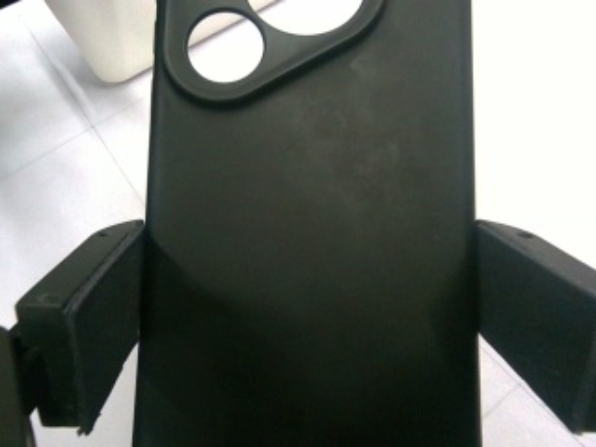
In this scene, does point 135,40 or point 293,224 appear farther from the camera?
point 135,40

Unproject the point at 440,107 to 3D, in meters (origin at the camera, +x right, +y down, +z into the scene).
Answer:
(0.027, -0.022, 0.080)

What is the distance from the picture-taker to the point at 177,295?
0.076m

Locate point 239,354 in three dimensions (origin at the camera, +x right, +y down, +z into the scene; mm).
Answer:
(-11, 25, 75)

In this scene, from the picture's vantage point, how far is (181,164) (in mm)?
78

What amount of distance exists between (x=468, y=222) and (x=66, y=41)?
41.8cm

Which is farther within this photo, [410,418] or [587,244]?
[587,244]

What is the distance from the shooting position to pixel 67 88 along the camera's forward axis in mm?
330

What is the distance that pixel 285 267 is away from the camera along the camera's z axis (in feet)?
0.250

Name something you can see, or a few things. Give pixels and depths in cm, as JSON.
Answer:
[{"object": "case", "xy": [308, 187], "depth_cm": 7.7}]

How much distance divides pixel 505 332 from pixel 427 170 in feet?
0.120

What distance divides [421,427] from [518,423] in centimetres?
13.2

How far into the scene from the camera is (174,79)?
0.078m

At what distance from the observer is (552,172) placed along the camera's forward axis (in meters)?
0.241

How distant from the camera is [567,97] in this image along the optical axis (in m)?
0.270

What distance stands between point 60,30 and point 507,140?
403 millimetres

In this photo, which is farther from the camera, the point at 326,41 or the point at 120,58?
the point at 120,58

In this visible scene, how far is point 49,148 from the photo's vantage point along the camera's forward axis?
0.971 feet
